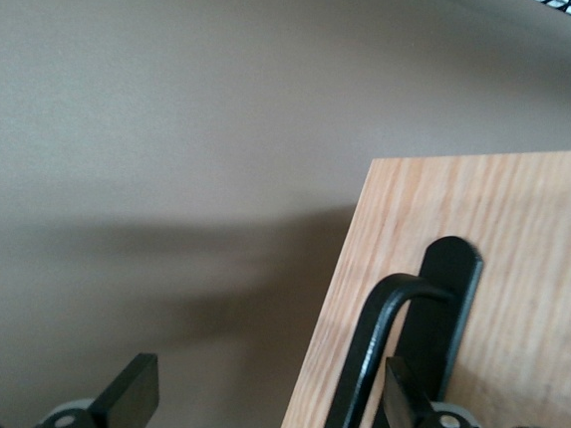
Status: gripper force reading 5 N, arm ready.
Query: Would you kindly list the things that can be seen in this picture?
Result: In view are a wooden panel, a black handle, dark gripper fingers and a plain greyish background with shadows.
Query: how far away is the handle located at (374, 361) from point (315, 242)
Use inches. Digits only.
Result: 11
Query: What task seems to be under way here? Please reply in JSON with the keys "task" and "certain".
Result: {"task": "reaching for or gripping the black handle on the wooden panel", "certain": false}
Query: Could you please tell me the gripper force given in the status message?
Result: The gripper force is given as 5 N.
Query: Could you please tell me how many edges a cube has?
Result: Twelve edges
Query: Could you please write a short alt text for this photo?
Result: A black handle on a light wooden panel, with dark gripper fingers in front of a plain grey surface.
